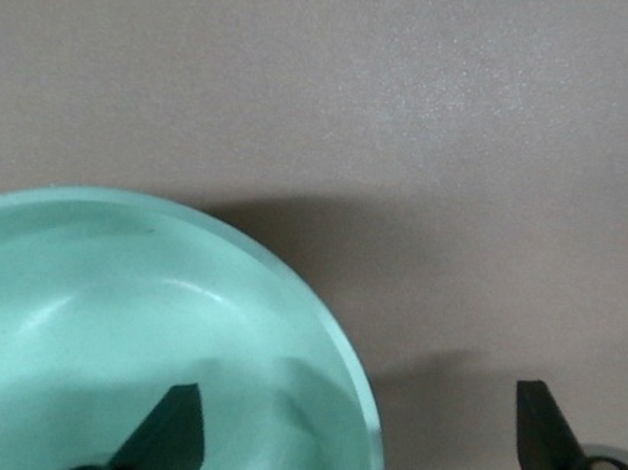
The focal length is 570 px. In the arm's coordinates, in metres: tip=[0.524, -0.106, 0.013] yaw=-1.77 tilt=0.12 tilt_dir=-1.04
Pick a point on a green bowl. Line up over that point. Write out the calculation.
Green bowl: pixel (77, 301)
Where the gripper would land: (359, 396)
Offset right in the image ≈ -0.081 m
Offset up in the image ≈ 0.028 m
Image right, in the arm's axes = (cos(yaw), sin(yaw)) = (cos(-1.77), sin(-1.77)) = (-0.198, -0.980)
Image up, in the arm's axes = (-sin(yaw), cos(yaw)) = (0.980, -0.198)
Move = offset right * image right + offset up * image up = -0.081 * (-0.198, -0.980) + 0.028 * (0.980, -0.198) = (0.043, 0.074) m
Goal = tip + move = (0.524, -0.106) + (0.043, 0.074) = (0.567, -0.032) m
Length of the move = sqrt(0.043^2 + 0.074^2) = 0.086 m
Already lined up (within 0.02 m)? 0.086 >= 0.02, so no
